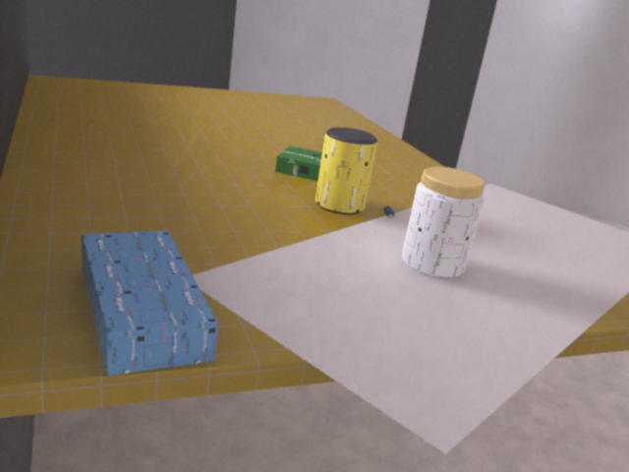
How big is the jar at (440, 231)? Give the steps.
Real size ≈ 13.0 cm
Endpoints: (429, 276), (456, 169)
Size in pixels = √((456 - 429)² + (276 - 169)²) = 110 px
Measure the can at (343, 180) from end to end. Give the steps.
Real size ≈ 12.0 cm
Endpoints: (338, 213), (352, 129)
Size in pixels = √((352 - 338)² + (213 - 129)²) = 85 px
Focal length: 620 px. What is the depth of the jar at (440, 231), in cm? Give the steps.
Distance = focal length · real size / size in pixels = 620 · 13.0 / 110 = 73.3 cm
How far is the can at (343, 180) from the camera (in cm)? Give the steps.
Distance = focal length · real size / size in pixels = 620 · 12.0 / 85 = 87.5 cm
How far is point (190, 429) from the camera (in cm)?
149.8
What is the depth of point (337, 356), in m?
0.550
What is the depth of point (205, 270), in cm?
66.3
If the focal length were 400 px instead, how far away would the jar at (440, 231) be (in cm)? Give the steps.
Distance = focal length · real size / size in pixels = 400 · 13.0 / 110 = 47.3 cm
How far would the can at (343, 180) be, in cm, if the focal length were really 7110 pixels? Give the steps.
Distance = focal length · real size / size in pixels = 7110 · 12.0 / 85 = 1003.8 cm
